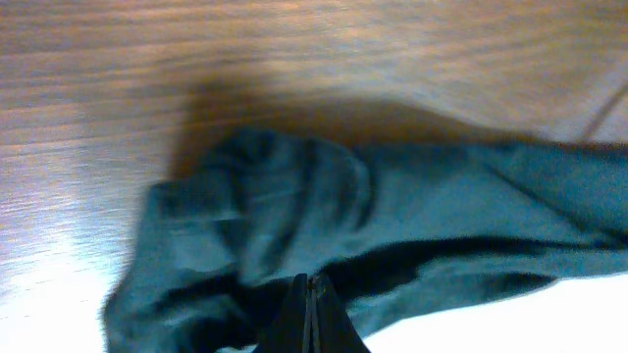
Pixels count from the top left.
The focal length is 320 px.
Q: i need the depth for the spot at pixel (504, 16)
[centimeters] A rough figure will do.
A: 15
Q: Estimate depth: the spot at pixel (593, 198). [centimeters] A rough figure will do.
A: 21
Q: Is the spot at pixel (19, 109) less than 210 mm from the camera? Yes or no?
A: Yes
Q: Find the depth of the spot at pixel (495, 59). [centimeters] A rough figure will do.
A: 16
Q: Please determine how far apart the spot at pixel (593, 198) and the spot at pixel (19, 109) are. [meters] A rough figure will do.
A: 0.31
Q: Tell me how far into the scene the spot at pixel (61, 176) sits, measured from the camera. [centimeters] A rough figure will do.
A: 13
